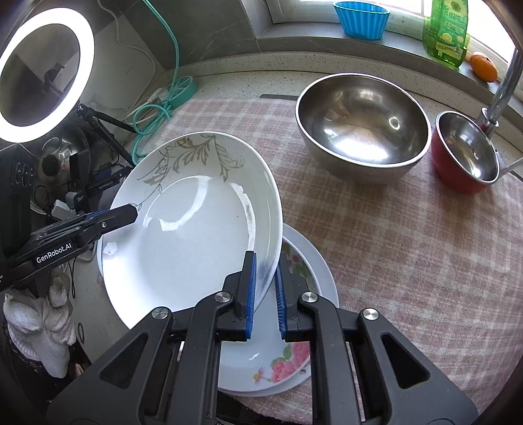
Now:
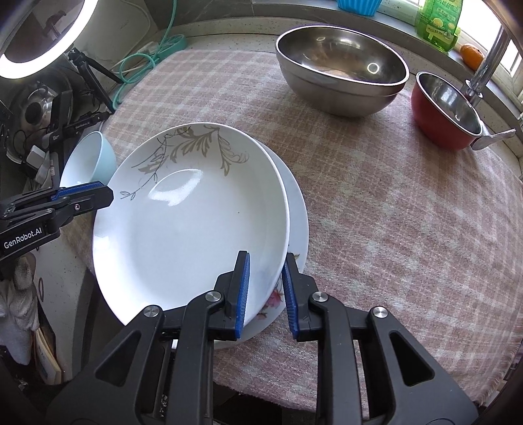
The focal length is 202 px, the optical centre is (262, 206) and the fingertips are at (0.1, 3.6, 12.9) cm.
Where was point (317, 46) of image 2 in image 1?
[336, 103]
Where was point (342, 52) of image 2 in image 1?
[363, 106]
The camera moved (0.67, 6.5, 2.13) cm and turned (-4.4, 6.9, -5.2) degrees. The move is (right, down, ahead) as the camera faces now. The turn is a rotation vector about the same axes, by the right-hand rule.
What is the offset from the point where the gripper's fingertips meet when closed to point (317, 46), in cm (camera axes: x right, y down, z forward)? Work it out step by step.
In image 1: (336, 103)
Lens distortion: too large to triangulate
Estimated depth ≈ 18.3 cm
Right of the camera ≈ 6.8 cm
Down from the camera ≈ -19.8 cm
Offset = (right, down, depth) − fingertips = (6.8, -19.8, 18.3) − (0.1, 3.6, 12.9) = (6.7, -23.4, 5.4) cm
Would closing now pinch that exact spot? no
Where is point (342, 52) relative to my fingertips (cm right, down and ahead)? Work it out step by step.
In image 1: (363, 106)
Lens distortion: too large to triangulate
Estimated depth ≈ 18.0 cm
Right of the camera ≈ 9.9 cm
Down from the camera ≈ -19.0 cm
Offset = (right, down, depth) − fingertips = (9.9, -19.0, 18.0) − (0.1, 3.6, 12.9) = (9.8, -22.6, 5.1) cm
Would closing now pinch that exact spot? no
